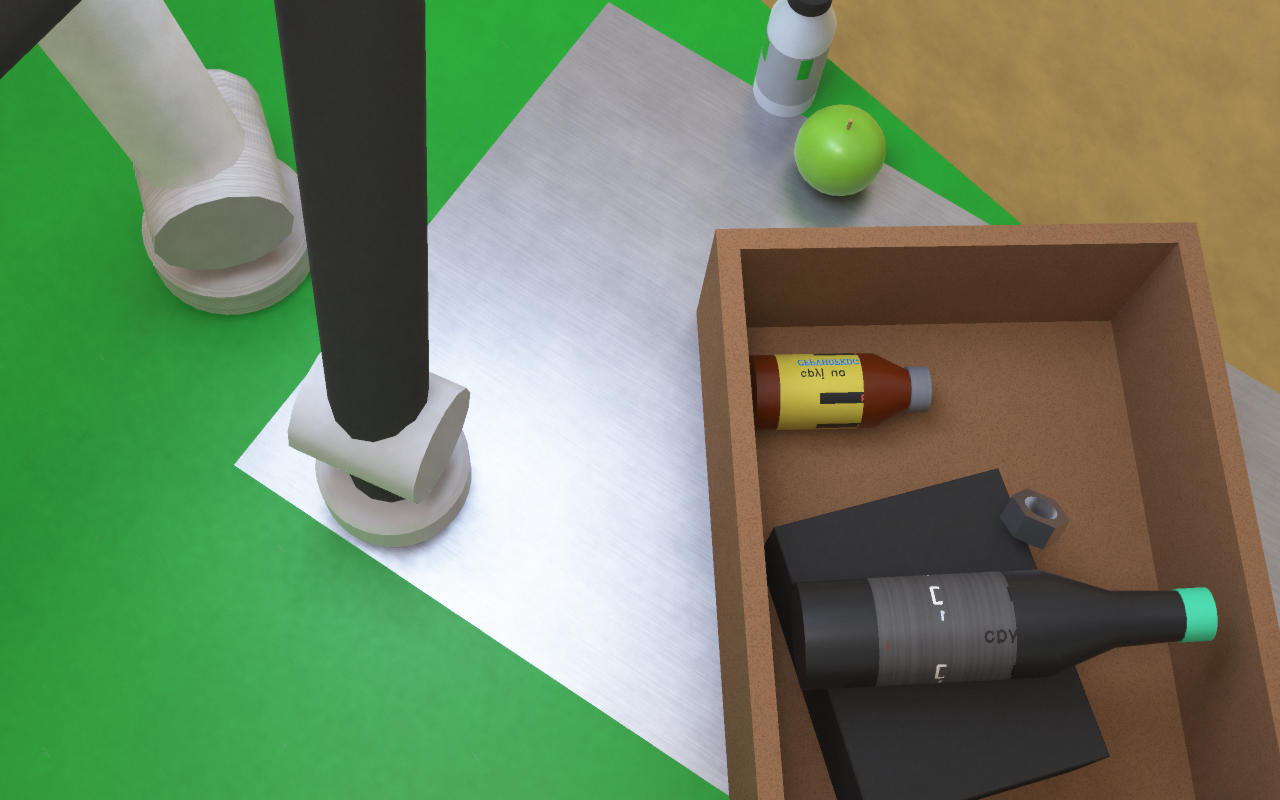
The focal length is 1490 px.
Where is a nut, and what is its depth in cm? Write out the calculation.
Pixel: (1034, 518)
Edges: (1007, 503), (1061, 533)
Size in pixels = √((1061 − 1007)² + (533 − 503)²) = 62 px
Real size ≈ 3.5 cm
Distance = focal length × real size ÷ size in pixels = 1490 × 3.5 ÷ 62 = 84.1 cm
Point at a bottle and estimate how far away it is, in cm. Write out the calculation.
Pixel: (833, 390)
Edges: (840, 353), (841, 428)
Size in pixels = √((841 − 840)² + (428 − 353)²) = 75 px
Real size ≈ 4.8 cm
Distance = focal length × real size ÷ size in pixels = 1490 × 4.8 ÷ 75 = 95.4 cm
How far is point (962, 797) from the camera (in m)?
0.837
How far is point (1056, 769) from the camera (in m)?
0.846
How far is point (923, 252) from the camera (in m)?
0.914
